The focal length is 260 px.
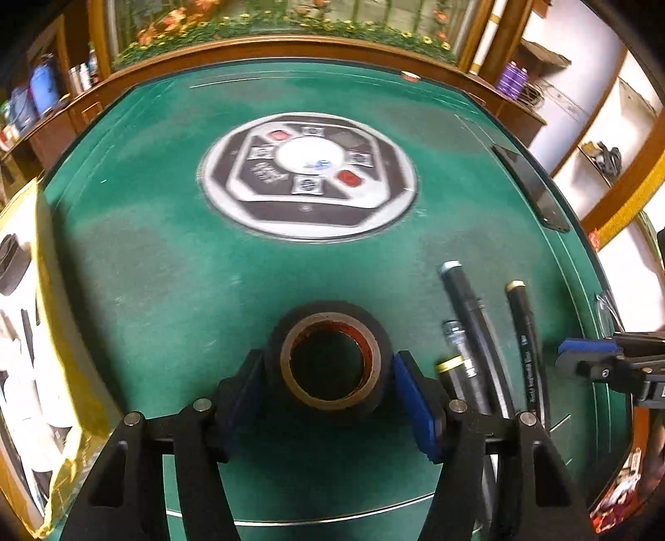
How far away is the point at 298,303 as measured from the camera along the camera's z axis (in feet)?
0.47

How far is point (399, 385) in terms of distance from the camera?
105mm

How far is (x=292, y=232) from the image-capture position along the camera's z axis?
16.5cm

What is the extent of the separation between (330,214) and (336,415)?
0.13 meters

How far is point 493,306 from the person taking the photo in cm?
16.1

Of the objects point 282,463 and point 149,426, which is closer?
point 149,426

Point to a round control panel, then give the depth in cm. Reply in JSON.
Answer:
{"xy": [310, 175], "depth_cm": 19.3}

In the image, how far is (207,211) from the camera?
166 millimetres

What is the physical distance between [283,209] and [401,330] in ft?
0.37

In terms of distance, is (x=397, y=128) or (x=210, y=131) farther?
(x=397, y=128)

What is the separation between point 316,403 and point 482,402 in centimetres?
9.9

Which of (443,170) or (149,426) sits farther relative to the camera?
(443,170)

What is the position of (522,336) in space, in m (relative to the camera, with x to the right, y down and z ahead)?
(0.142, 0.036, 0.145)

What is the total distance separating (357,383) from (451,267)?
9.6 cm

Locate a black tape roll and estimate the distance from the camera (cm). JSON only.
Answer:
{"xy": [277, 354], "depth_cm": 11.2}

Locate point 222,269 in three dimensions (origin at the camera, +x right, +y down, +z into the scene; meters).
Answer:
(-0.065, -0.011, 0.147)

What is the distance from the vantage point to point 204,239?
0.15 meters

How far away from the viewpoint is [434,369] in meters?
0.14

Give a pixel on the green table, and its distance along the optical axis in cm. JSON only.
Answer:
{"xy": [146, 258], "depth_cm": 14.2}

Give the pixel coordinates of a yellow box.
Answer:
(25, 333)

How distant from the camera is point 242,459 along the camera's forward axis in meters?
0.10
